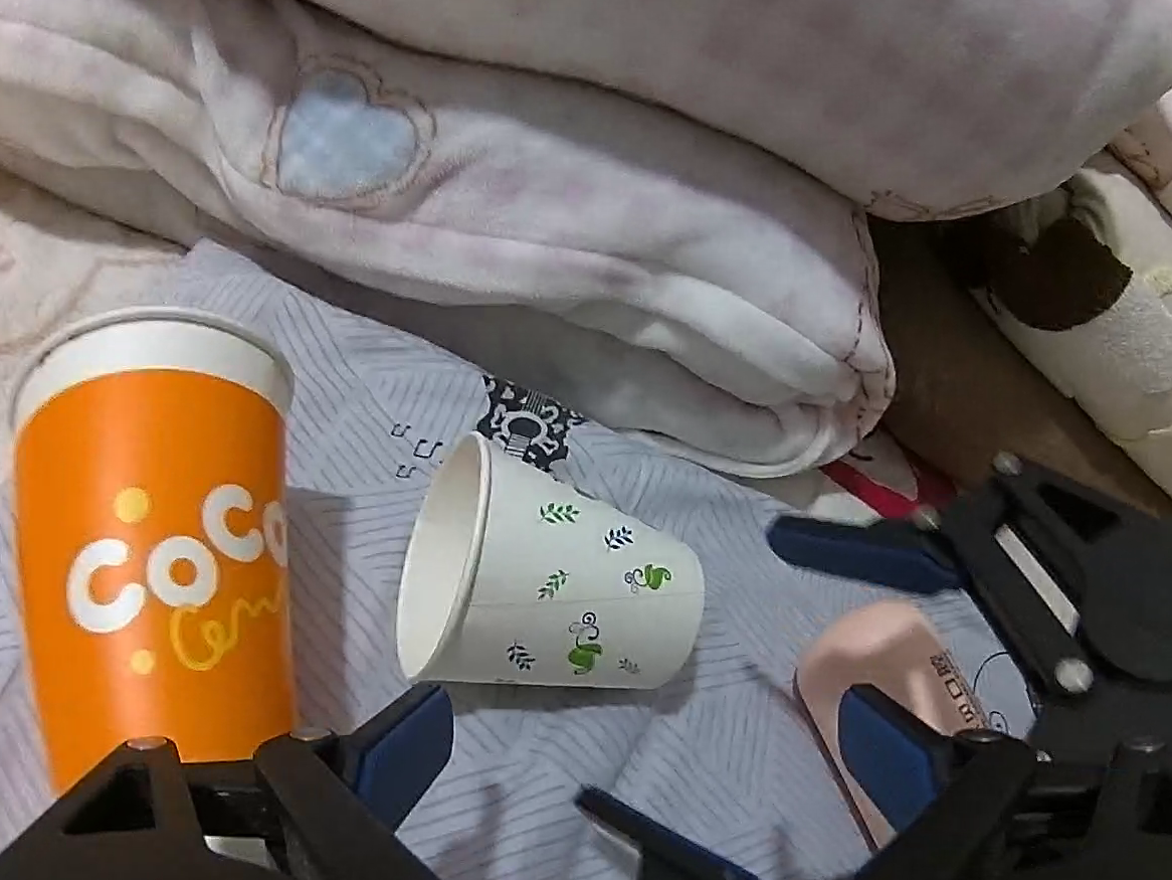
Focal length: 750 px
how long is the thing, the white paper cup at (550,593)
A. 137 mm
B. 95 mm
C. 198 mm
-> B
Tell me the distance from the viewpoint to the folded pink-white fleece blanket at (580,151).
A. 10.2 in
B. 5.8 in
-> A
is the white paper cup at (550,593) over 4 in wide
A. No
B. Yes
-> A
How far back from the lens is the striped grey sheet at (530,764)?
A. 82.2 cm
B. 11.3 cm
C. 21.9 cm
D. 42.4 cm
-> C
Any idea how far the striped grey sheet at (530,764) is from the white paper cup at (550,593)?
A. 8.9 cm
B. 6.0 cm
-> B
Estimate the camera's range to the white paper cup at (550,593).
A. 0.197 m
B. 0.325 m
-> A
